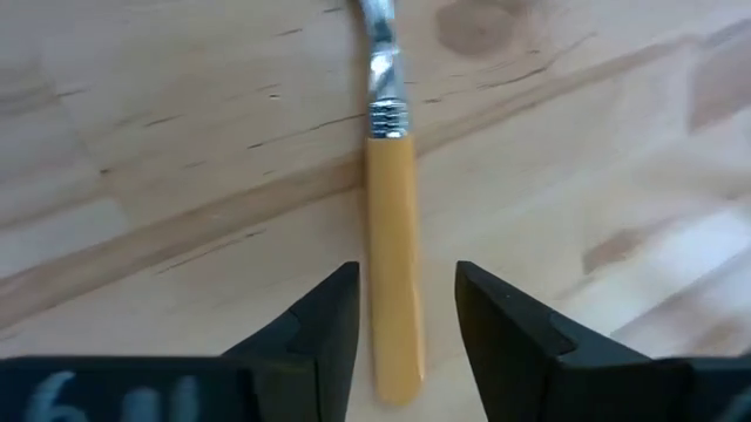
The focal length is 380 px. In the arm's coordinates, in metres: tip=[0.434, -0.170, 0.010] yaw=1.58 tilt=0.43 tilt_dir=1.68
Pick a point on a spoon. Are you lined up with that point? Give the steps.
Spoon: pixel (393, 258)
Spot straight below the gripper: (395, 264)
Offset right in the image ≈ 0.000 m
Offset up in the image ≈ 0.002 m
Image right, in the arm's axes = (cos(yaw), sin(yaw)) = (cos(1.58), sin(1.58)) = (-0.009, 1.000)
Image up, in the arm's axes = (-sin(yaw), cos(yaw)) = (-1.000, -0.009)
Move = offset right · image right + offset up · image up = 0.000 · (-0.009, 1.000) + 0.002 · (-1.000, -0.009) = (-0.002, 0.000) m
Goal = tip + move = (0.434, -0.170) + (-0.002, 0.000) = (0.432, -0.170) m
Distance to move = √((-0.002)² + 0.000²) = 0.002 m
Lined up (within 0.02 m)? 0.002 < 0.02, so yes
